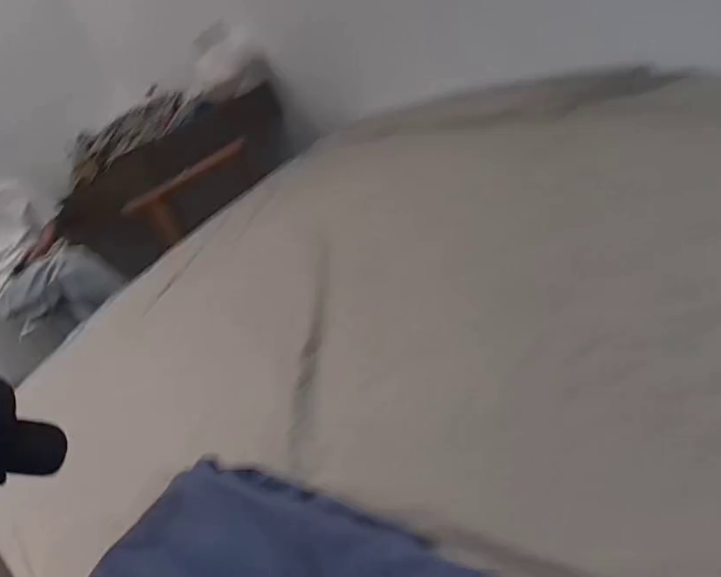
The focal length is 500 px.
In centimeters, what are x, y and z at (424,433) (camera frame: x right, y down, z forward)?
(4.3, 9.7, 32.4)

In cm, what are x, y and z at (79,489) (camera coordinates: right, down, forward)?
(-29.6, 19.1, 43.4)

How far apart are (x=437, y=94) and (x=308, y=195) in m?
0.700

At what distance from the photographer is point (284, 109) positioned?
1.807 metres

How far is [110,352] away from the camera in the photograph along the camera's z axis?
0.726 m

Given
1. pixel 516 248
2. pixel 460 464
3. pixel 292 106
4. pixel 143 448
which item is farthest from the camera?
pixel 292 106

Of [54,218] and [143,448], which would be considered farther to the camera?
[54,218]

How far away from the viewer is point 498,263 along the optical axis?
1.605 feet

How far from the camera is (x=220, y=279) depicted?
0.780 meters

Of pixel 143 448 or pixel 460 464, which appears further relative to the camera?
pixel 143 448

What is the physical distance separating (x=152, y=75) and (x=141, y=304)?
1621 mm

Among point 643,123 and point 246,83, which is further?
point 246,83

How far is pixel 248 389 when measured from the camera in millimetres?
460

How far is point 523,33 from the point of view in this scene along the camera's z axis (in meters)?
1.218

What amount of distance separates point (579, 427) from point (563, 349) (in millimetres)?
79

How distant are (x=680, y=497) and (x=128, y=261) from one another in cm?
179.0

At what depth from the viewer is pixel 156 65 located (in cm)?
197.4

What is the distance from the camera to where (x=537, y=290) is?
0.425m

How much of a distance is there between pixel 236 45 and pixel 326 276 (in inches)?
56.46

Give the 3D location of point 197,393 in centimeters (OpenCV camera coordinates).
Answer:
(-17.0, 10.4, 49.3)

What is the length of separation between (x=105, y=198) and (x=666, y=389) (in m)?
1.756

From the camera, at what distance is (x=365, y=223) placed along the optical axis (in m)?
0.731

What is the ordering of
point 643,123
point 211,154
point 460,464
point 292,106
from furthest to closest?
point 292,106, point 211,154, point 643,123, point 460,464
